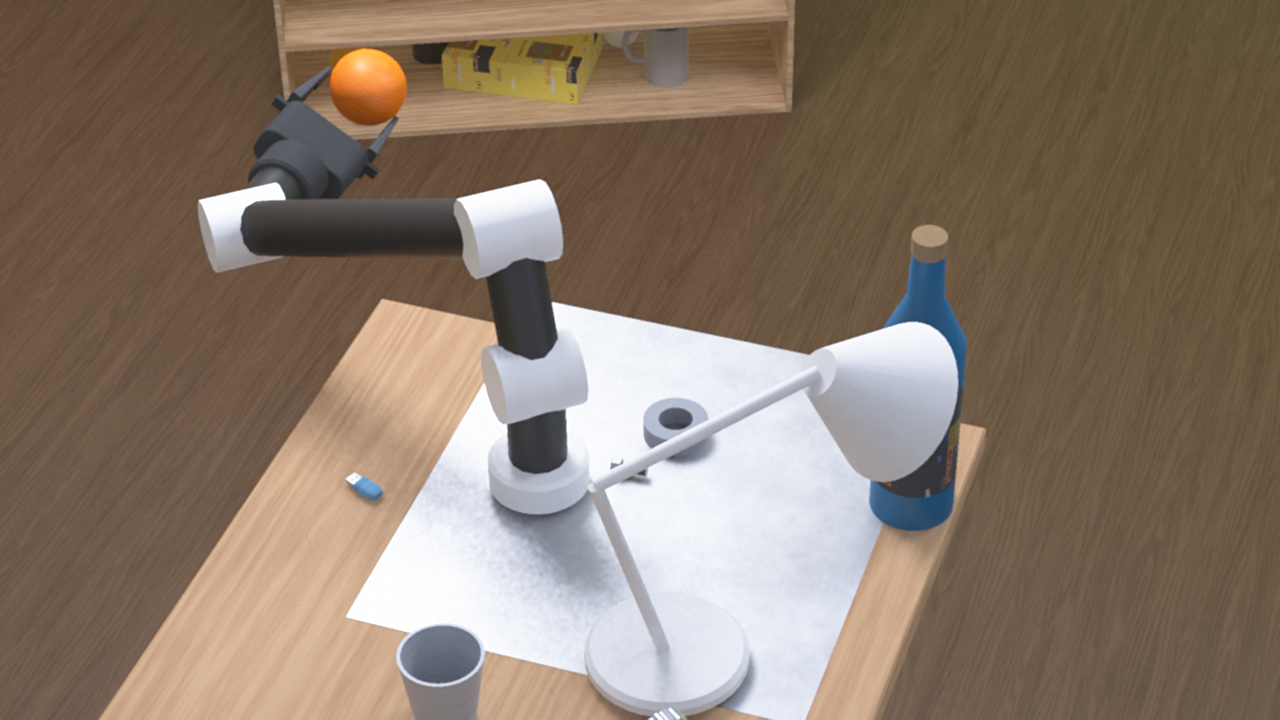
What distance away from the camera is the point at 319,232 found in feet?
8.301

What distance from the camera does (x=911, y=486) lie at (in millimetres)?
2430

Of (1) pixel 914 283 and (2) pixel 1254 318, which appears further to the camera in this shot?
(2) pixel 1254 318

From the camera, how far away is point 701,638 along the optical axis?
233.9cm

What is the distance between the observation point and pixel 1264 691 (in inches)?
134.37

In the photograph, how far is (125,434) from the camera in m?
3.807

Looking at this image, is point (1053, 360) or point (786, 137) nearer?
point (1053, 360)

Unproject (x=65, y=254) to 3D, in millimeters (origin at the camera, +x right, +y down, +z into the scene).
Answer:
(-856, -157, 4122)

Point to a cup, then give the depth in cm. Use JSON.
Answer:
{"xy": [442, 671], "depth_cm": 229.7}

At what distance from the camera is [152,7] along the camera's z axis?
464.3 centimetres

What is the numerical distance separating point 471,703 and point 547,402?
295mm

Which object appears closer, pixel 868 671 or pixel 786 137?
pixel 868 671

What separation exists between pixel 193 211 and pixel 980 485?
129.8 cm

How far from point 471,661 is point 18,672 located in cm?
135.3

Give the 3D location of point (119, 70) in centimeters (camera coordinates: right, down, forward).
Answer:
(-84.7, -47.1, 449.9)

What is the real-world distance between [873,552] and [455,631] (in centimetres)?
40.0

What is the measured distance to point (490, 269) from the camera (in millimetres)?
2375

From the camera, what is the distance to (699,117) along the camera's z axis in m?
4.378
